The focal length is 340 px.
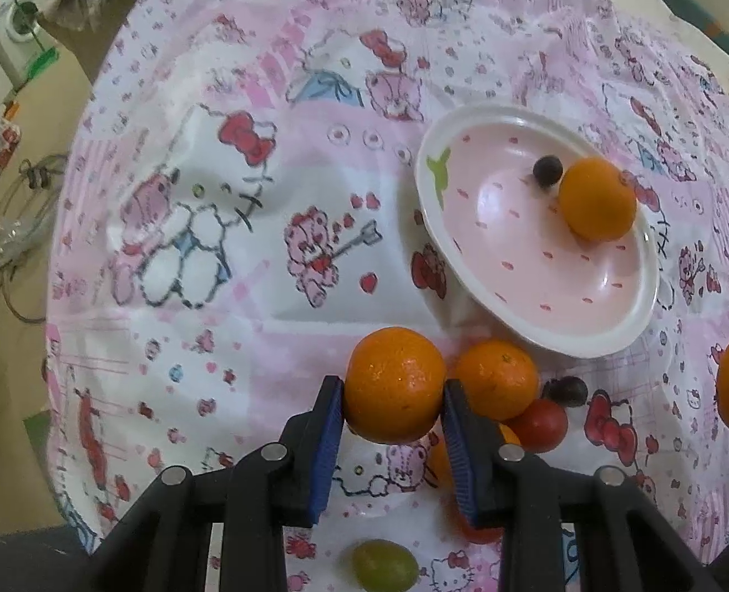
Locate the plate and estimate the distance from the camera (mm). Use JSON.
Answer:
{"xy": [527, 233], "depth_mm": 212}

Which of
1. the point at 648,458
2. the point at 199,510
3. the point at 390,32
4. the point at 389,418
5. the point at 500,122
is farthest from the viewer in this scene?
the point at 390,32

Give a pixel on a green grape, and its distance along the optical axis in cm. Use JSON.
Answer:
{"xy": [385, 566], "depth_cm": 12.0}

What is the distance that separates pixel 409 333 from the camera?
0.397ft

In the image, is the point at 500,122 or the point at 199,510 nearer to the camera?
the point at 199,510

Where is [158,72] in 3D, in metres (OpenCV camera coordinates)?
(-0.192, -0.202, 0.219)

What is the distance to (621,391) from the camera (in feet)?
0.577

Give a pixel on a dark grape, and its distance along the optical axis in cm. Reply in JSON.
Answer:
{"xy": [547, 169], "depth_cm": 21.6}

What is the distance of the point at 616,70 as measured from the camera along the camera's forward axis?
284mm

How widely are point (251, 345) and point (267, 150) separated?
0.378 feet

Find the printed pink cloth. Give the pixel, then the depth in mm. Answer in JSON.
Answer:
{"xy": [211, 290], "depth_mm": 166}

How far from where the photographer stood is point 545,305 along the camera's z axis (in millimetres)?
193

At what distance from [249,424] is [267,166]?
0.463 ft

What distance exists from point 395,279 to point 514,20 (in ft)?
1.292

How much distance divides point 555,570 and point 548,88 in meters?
0.366

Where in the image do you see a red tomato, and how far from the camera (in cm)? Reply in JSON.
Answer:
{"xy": [541, 424], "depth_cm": 14.8}

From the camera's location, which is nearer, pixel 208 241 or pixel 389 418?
pixel 389 418

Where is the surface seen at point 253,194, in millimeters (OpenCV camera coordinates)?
(-64, -57, 182)

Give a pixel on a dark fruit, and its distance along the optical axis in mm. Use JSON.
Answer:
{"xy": [567, 390], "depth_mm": 167}

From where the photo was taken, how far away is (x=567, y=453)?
164mm

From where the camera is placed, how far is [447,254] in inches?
6.75

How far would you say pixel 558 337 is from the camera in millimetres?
167

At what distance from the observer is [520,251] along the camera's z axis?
0.678ft
